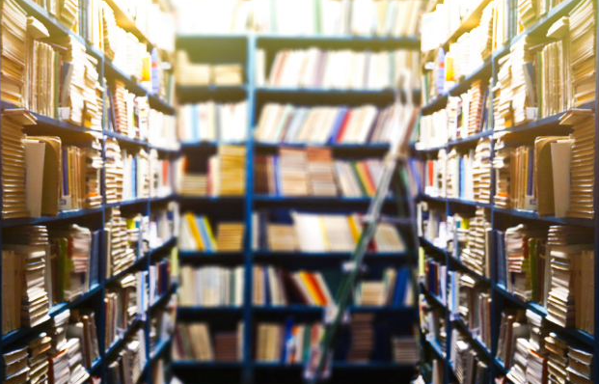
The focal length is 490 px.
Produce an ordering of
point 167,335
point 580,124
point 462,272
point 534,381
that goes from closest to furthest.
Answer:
point 580,124 < point 534,381 < point 462,272 < point 167,335

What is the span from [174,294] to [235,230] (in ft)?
1.90

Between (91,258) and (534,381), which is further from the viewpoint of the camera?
(91,258)

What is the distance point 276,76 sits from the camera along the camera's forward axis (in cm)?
321

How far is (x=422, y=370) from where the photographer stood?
1.86 meters

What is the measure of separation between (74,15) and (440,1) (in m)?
1.19

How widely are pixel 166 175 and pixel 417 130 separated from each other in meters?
1.46

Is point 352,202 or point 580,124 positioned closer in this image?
point 580,124

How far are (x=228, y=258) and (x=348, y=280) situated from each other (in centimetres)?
92

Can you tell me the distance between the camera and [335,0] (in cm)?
324

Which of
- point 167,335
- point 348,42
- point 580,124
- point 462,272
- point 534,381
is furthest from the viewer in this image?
point 348,42

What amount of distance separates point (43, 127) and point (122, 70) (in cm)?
57

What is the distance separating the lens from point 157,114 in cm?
238

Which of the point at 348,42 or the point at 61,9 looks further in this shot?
the point at 348,42

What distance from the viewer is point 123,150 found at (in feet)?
6.20

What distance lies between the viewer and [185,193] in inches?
125

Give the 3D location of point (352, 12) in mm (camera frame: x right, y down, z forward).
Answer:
(340, -1154, 3143)

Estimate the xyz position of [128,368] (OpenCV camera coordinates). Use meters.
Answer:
(-0.71, 0.74, 2.04)

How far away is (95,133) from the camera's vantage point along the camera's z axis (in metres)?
1.58

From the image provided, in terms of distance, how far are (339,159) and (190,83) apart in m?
1.14

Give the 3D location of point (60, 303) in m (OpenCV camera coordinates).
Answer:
(-0.70, 0.32, 1.42)

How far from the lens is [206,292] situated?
3.22 metres

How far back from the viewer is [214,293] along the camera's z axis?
3224mm
